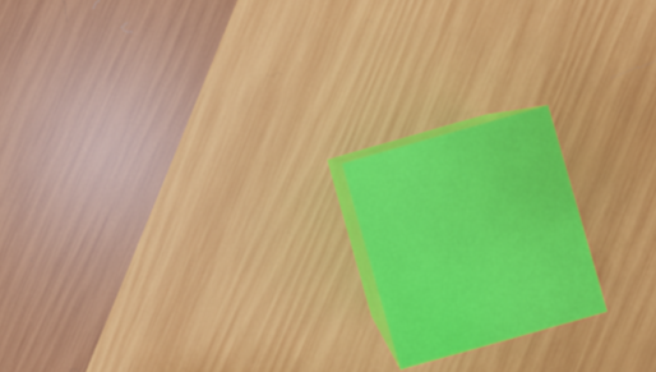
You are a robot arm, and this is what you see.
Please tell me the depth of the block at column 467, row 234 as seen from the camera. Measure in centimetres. That's 13.8 cm.
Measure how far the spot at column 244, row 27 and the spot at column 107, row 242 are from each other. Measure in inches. Roughly 2.6 in in a straight line.
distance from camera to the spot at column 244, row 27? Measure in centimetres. Around 17.4 cm.
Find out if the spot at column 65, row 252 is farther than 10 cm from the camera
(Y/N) Y
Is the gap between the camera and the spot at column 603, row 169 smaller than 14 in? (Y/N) Y
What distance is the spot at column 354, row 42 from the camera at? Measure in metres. 0.176 m from the camera.
